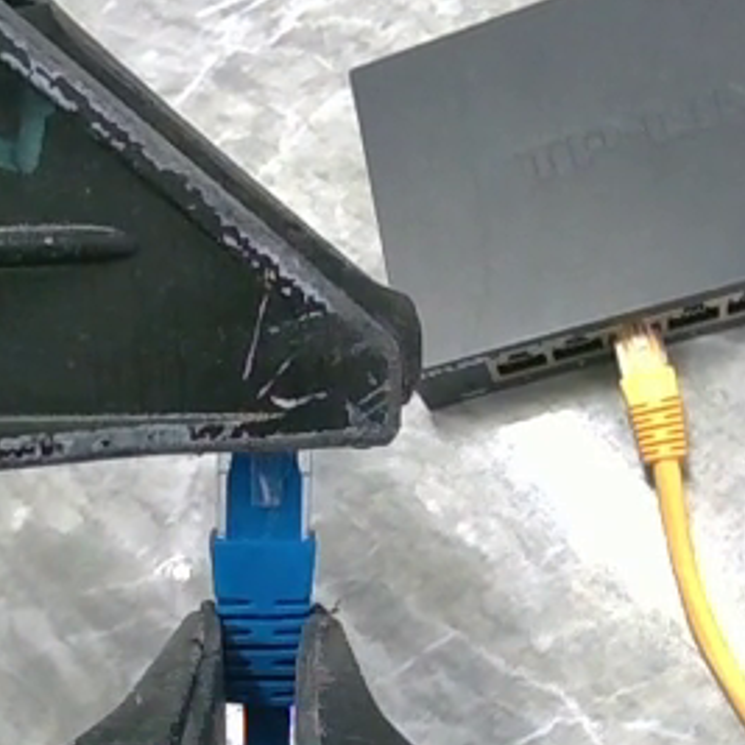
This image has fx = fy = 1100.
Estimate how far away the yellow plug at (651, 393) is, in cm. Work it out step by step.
Actual size ≈ 3.5 cm
Edges: (633, 327), (669, 459)
Apparent size = √((669 − 633)² + (459 − 327)²) = 137 px
Depth = focal length × actual size ÷ apparent size = 1100 × 3.5 ÷ 137 = 28.1 cm
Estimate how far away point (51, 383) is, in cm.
12.9
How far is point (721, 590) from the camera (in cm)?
26.6
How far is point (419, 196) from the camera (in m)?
0.295
